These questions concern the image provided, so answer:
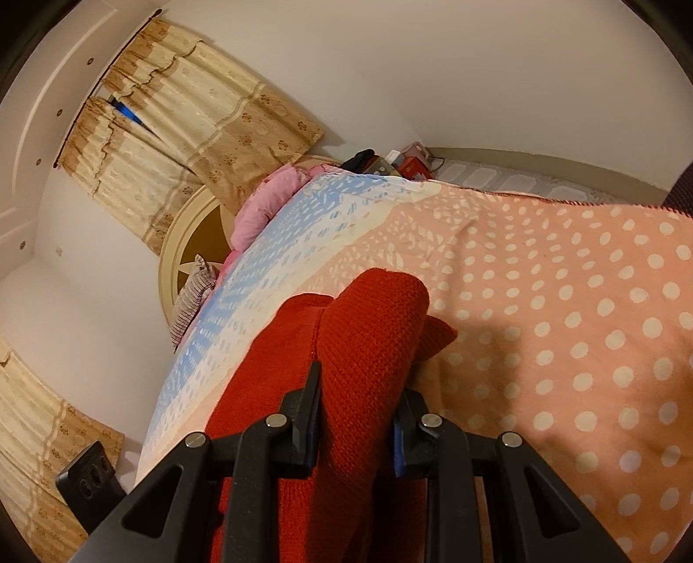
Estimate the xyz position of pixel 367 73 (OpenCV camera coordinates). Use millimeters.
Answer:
(134, -1408, 1432)

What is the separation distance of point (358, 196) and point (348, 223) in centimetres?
10.0

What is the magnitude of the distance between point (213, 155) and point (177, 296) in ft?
3.422

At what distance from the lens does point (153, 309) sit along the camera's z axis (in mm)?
1948

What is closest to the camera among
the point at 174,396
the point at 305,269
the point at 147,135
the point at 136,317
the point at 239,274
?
the point at 305,269

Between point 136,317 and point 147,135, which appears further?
point 136,317

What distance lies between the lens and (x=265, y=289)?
0.578 meters

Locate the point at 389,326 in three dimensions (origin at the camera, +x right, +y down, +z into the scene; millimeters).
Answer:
(17, 18, 107)

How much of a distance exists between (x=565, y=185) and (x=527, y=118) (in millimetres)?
327

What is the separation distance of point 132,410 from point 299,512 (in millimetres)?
2562

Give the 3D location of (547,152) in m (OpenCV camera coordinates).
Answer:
(0.865, -0.580, 0.842)

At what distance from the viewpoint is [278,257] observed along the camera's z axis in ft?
2.192

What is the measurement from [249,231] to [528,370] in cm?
140.9

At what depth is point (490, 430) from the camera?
0.105 m

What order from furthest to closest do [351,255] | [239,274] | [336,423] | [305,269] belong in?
[239,274], [305,269], [351,255], [336,423]

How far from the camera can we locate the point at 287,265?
566 millimetres

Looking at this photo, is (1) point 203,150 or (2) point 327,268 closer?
(2) point 327,268

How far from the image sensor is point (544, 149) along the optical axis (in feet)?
2.775

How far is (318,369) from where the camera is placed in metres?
0.104

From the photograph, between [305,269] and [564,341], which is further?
[305,269]

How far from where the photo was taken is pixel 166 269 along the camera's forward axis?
70.90 inches

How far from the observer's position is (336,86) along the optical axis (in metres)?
1.546

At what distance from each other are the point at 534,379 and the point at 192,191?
2094mm
